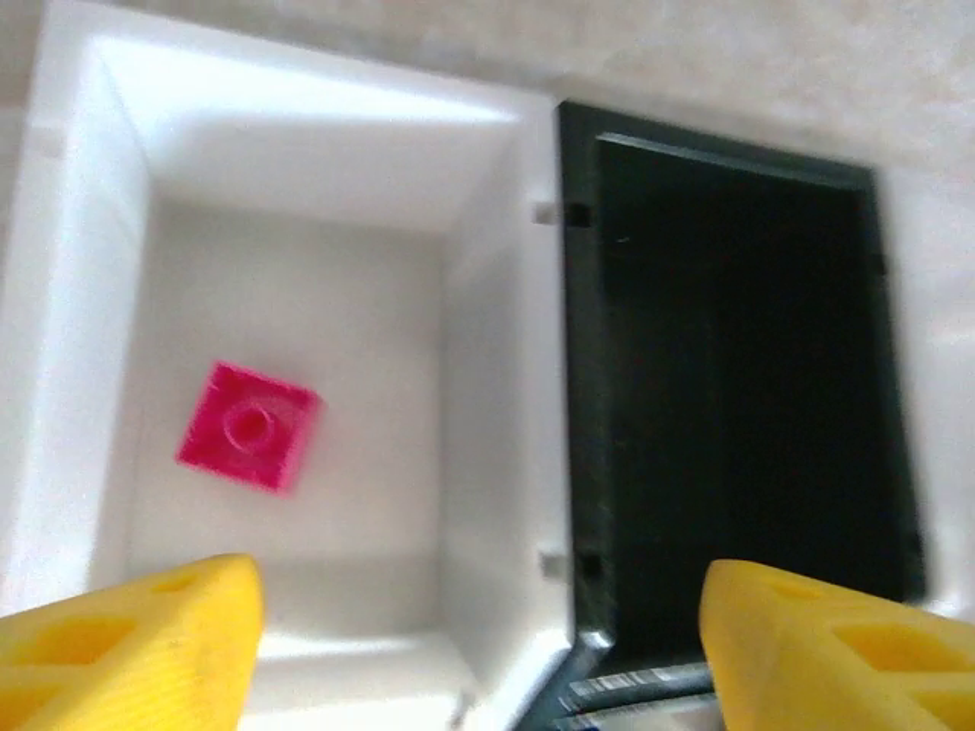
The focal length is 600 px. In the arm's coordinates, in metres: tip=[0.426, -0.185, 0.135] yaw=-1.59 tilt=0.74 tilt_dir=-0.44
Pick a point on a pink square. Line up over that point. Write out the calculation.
Pink square: pixel (249, 433)
Going straight down, the gripper lands at: (359, 540)
Error right in the picture ≈ -0.038 m
Error up in the picture ≈ 0.032 m
Picture right, in the arm's axes = (cos(yaw), sin(yaw)) = (cos(-1.59), sin(-1.59)) = (-0.019, -1.000)
Picture up, in the arm's axes = (-sin(yaw), cos(yaw)) = (1.000, -0.019)
Move = error right * picture right + error up * picture up = -0.038 * (-0.019, -1.000) + 0.032 * (1.000, -0.019) = (0.033, 0.037) m
New position = tip + move = (0.426, -0.185) + (0.033, 0.037) = (0.459, -0.148) m
Length of the move = sqrt(0.033^2 + 0.037^2) = 0.050 m
Already lined up (within 0.02 m)? 0.050 >= 0.02, so no
